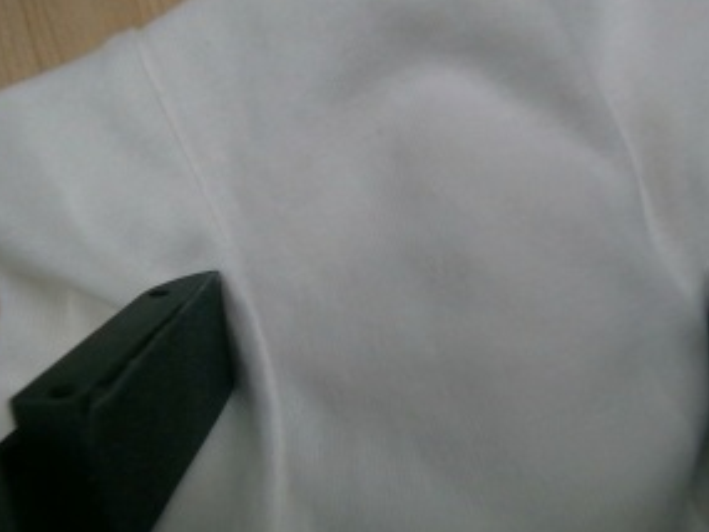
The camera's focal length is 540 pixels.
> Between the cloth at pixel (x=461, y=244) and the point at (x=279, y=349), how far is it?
0.035 m.
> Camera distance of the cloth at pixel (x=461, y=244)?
0.091 m.
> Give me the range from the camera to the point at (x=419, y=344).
0.087 m.
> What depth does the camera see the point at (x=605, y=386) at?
0.084 m.
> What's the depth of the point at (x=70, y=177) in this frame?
0.099 m.
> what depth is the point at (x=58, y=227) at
0.096 m.
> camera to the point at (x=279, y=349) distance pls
0.090 m.
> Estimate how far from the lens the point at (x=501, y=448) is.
0.082 m.
